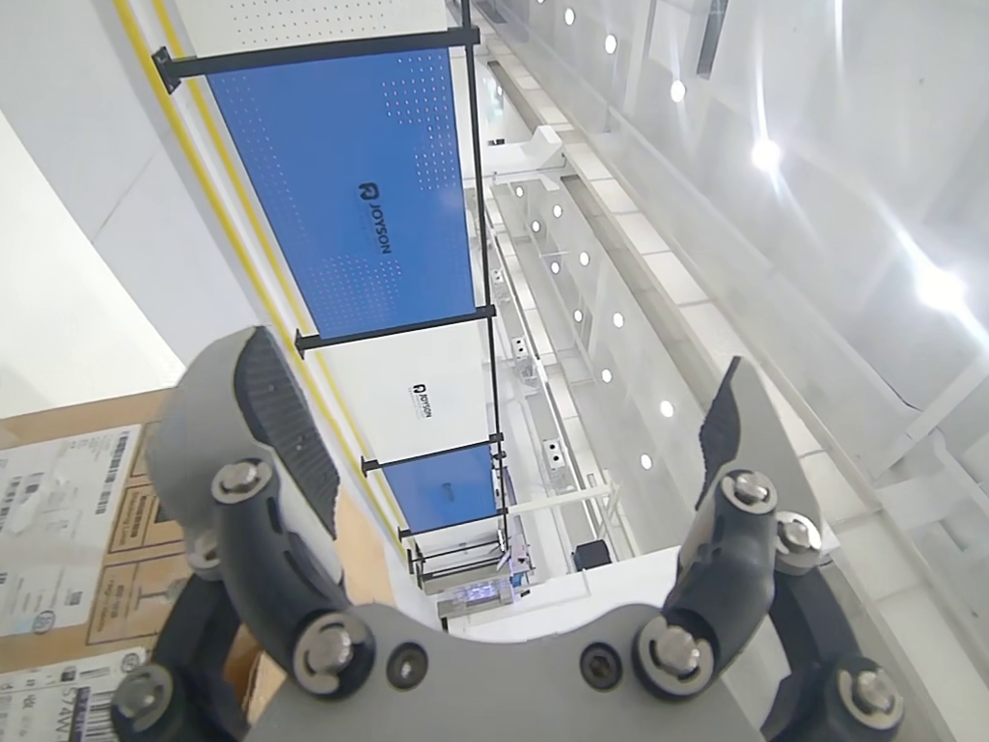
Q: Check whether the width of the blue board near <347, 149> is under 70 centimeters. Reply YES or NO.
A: NO.
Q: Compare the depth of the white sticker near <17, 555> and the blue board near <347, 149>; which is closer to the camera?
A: The white sticker.
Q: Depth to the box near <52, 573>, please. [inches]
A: 7.5 inches.
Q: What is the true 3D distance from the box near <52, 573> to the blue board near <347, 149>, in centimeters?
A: 208.3 centimeters.
